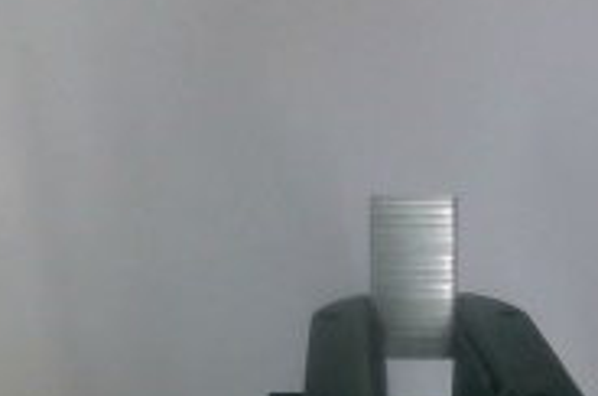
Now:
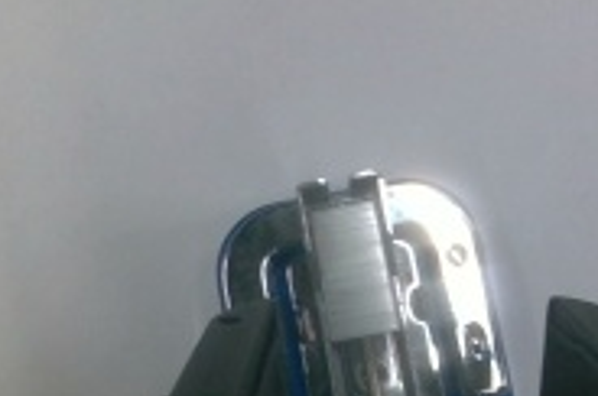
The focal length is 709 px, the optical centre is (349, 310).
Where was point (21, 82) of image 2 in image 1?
[104, 287]
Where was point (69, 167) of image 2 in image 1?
[145, 373]
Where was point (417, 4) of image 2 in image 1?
[476, 244]
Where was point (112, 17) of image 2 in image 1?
[191, 231]
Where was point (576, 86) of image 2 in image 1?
out of view
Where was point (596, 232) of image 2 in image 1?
out of view
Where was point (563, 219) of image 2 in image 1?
out of view
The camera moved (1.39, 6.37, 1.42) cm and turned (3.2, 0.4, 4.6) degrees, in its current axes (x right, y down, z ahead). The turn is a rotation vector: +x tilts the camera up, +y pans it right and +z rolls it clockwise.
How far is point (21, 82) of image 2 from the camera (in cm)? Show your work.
Same point in image 1: (104, 287)
Lens distortion: small
Corrected for the turn = (104, 287) rotated by (-3.2, -0.4, -4.6) degrees = (99, 347)
Disparity in y = 347 − 82 = 265 px
Pixels from centre = 347 − 310 = 37 px
Depth = (focal length × move down − pixels from centre × move ahead) ÷ disparity = (709 × 6.37 − 37 × 1.42) ÷ 265 = (4516.33 − 52.54) ÷ 265 = 4463.79 ÷ 265 = 16.8 cm
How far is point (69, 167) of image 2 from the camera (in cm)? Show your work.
Same point in image 1: (145, 373)
Lens distortion: small
Corrected for the turn = (145, 373) rotated by (-3.2, -0.4, -4.6) degrees = (146, 430)
Disparity in y = 430 − 167 = 263 px
Pixels from centre = 430 − 310 = 120 px
Depth = (focal length × move down − pixels from centre × move ahead) ÷ disparity = (709 × 6.37 − 120 × 1.42) ÷ 263 = (4516.33 − 170.4) ÷ 263 = 4345.93 ÷ 263 = 16.5 cm
